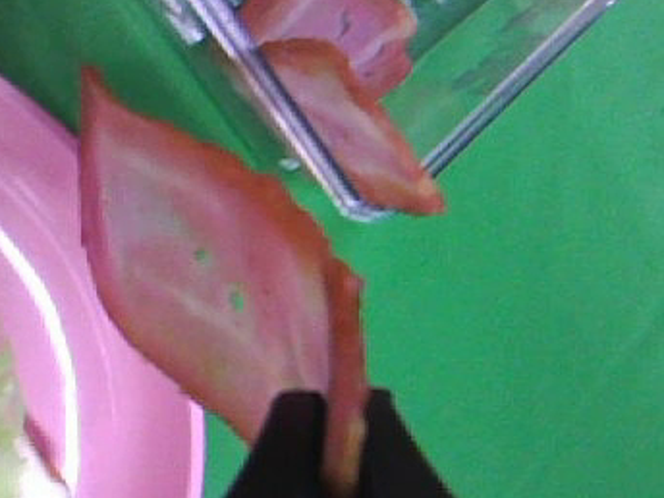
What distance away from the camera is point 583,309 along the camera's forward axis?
1.058 ft

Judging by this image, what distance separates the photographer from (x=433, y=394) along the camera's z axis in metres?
0.294

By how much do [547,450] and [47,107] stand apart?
0.197m

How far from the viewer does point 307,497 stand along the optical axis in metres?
0.092

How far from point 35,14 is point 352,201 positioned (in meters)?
0.086

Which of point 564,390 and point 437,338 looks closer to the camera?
point 437,338

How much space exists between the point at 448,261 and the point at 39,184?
132 mm

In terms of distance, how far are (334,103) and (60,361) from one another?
0.090 metres

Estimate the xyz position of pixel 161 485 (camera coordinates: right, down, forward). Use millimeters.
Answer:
(-40, 55, 224)

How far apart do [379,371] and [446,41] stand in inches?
3.91

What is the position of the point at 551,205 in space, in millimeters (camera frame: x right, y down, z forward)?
(71, -14, 310)

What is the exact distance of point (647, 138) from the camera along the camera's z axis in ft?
1.079

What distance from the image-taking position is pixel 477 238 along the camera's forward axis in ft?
0.971

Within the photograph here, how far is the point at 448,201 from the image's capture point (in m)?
0.288

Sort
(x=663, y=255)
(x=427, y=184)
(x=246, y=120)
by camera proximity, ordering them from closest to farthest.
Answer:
(x=427, y=184) → (x=246, y=120) → (x=663, y=255)

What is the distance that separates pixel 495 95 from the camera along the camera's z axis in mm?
235

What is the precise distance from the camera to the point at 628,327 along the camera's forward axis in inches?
13.16

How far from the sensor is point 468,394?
0.987 feet

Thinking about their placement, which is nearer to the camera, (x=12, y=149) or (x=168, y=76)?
(x=12, y=149)

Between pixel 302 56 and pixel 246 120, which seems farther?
pixel 246 120

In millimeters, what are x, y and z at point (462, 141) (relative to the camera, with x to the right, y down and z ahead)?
(31, -26, 229)

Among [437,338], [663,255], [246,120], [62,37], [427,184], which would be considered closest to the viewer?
[427,184]

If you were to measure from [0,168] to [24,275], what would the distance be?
0.024m
